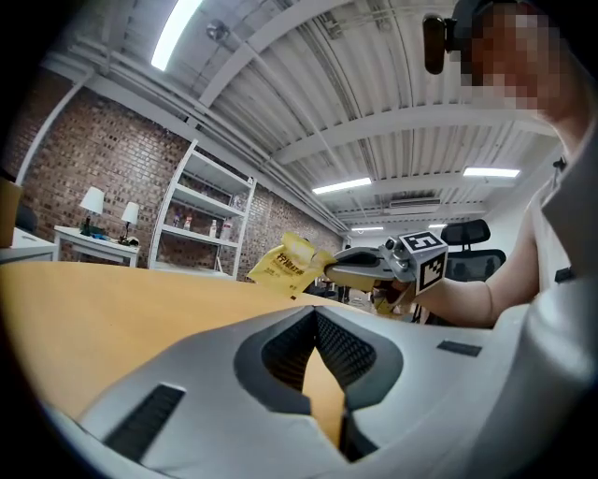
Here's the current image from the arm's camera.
- Work out whether point (261,222) or point (360,122) is the more distant one.
= point (261,222)
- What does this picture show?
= A person wearing head-mounted gear sits at a wooden table using a hand-held gripper to hold a yellow packet, in a room with brick walls, white shelves and lamps.
- Guess how far the packet at (290,266) is from the lens. In m, please. Leave out the unit.
= 0.18
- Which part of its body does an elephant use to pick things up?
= An elephant picks things up with its trunk.
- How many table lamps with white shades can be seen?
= Two lamps
